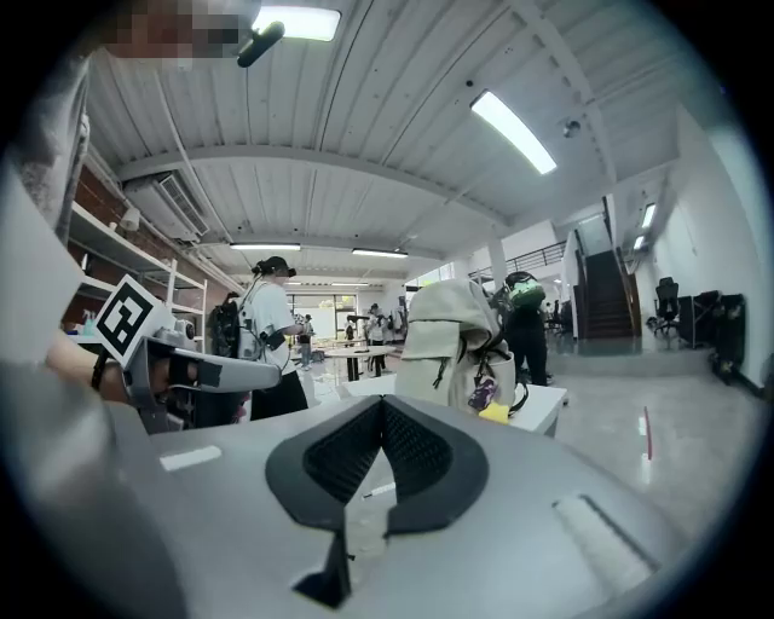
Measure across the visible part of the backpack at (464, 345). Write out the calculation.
Actual size ≈ 30.8 cm
Opposite edges: (407, 334), (512, 355)
Size in the image = sqrt((512 - 407)^2 + (355 - 334)^2) = 107 px
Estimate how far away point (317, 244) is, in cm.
324.0
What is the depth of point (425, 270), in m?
4.480
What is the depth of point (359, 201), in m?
2.439
